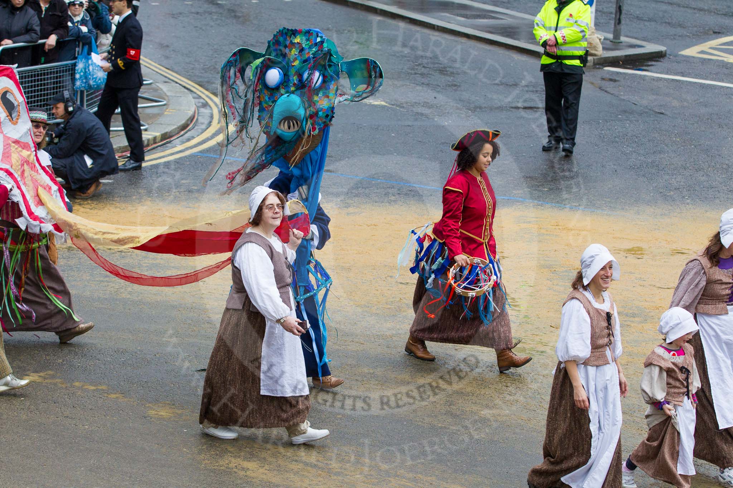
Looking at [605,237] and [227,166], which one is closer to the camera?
[605,237]

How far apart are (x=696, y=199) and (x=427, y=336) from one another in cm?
884

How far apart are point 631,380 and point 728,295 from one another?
195 centimetres

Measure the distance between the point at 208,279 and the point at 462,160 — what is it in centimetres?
406

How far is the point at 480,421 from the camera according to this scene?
36.5ft

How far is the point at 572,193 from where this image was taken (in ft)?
69.5

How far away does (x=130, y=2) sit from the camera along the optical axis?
2159 centimetres

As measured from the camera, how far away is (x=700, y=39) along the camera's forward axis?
121 ft

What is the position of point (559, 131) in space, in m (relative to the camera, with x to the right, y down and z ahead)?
(2.78, -1.63, 24.34)

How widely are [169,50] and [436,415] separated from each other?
22.1 meters

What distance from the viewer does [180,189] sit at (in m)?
20.2

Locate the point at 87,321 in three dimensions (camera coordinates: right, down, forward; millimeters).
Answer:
(-2203, 617, 13328)

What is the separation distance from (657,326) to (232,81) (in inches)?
168

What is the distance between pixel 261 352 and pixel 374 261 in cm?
678

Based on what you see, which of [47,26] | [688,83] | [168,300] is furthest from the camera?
[688,83]

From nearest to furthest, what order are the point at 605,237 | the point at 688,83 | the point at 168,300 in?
the point at 168,300 < the point at 605,237 < the point at 688,83

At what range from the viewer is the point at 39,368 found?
1165 centimetres

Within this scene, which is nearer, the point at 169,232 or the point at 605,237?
the point at 169,232

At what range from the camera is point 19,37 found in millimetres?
21641

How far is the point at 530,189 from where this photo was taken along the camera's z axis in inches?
841

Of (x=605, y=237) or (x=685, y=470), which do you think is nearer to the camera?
(x=685, y=470)

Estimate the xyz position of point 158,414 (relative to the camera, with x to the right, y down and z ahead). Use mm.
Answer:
(-1319, 1086, 10703)

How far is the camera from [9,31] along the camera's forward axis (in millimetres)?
21875
